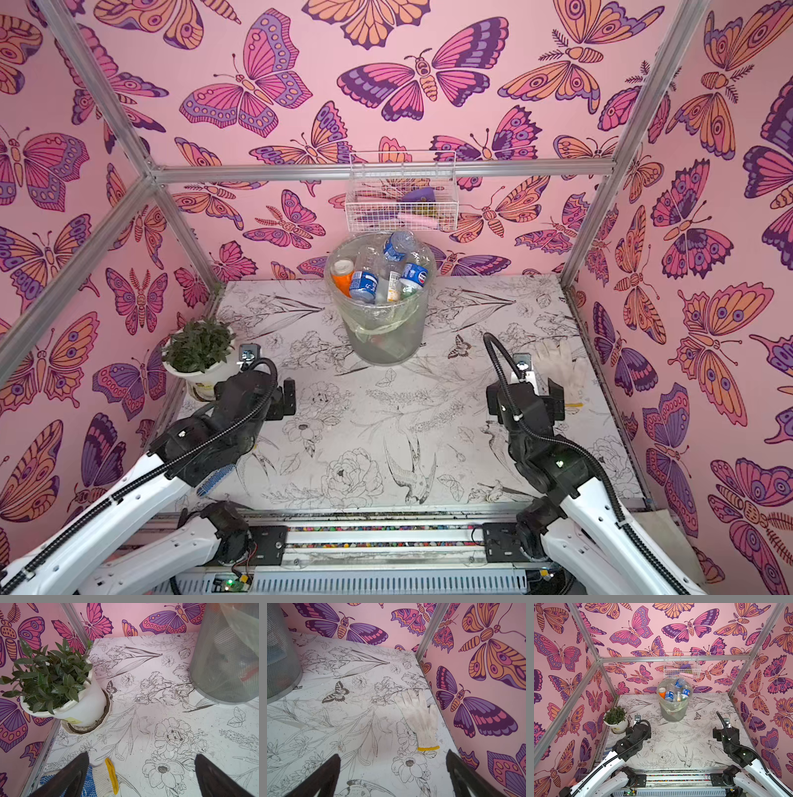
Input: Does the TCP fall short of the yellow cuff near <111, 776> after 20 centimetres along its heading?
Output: no
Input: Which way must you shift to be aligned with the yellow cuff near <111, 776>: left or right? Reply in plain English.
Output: The answer is left.
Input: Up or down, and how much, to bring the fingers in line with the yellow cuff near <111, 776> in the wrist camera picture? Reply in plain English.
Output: Approximately 19.3 centimetres down.
